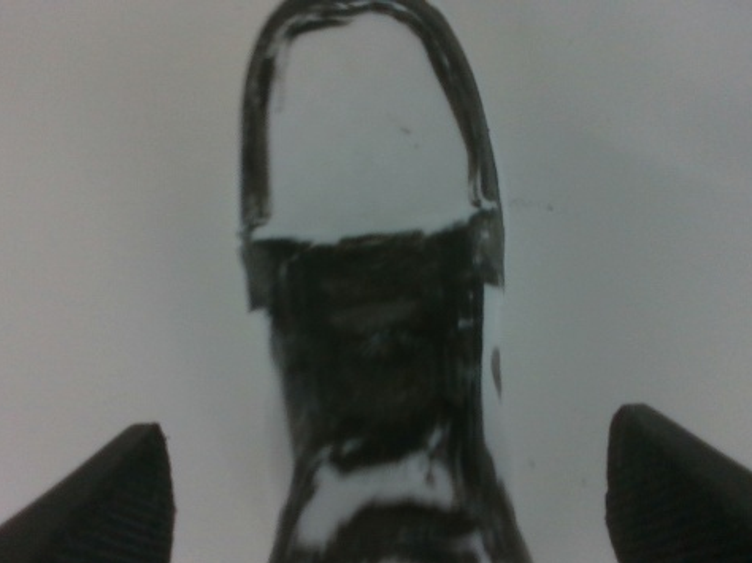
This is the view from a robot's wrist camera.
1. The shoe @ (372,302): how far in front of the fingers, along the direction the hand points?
It's 0.7 inches.
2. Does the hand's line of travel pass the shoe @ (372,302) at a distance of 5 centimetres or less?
yes
